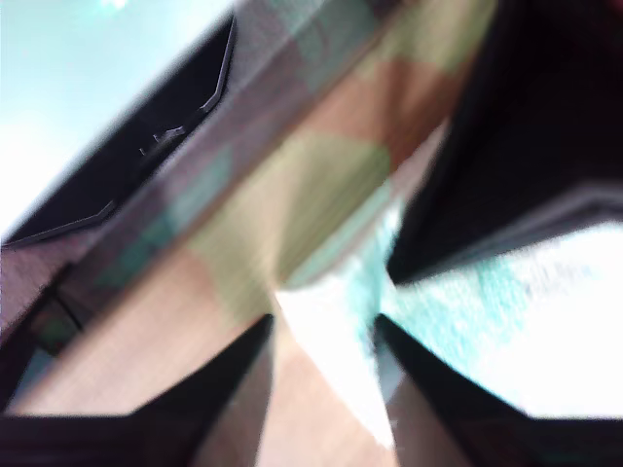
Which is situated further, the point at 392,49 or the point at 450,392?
the point at 392,49

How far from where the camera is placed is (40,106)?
0.344 feet

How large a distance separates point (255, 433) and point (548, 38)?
0.355ft

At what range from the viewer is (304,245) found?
13.7cm

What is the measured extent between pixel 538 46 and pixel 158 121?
94 millimetres

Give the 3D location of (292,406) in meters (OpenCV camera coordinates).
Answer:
(-0.008, 0.055, 0.144)

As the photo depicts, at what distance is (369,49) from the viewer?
13.5cm

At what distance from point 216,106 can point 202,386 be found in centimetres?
7.5

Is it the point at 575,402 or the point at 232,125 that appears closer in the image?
the point at 232,125

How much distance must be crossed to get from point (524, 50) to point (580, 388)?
0.497 ft

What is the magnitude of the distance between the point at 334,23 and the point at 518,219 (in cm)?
7.8

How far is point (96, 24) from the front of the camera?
0.347ft

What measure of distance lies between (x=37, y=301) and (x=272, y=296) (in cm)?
6.2

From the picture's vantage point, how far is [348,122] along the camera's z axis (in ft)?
0.446

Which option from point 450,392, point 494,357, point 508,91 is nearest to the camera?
point 450,392

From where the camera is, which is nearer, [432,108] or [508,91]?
[508,91]

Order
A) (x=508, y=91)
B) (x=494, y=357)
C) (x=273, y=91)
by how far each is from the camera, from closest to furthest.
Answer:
(x=508, y=91)
(x=273, y=91)
(x=494, y=357)

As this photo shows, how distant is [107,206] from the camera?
117 millimetres

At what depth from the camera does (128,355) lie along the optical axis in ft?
0.399

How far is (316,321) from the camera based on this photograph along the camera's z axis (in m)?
0.136

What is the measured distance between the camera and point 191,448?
0.227ft

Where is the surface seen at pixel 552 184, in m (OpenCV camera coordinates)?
(0.051, -0.011, 0.096)

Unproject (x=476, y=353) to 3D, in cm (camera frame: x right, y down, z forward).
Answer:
(5.8, 4.3, 16.1)
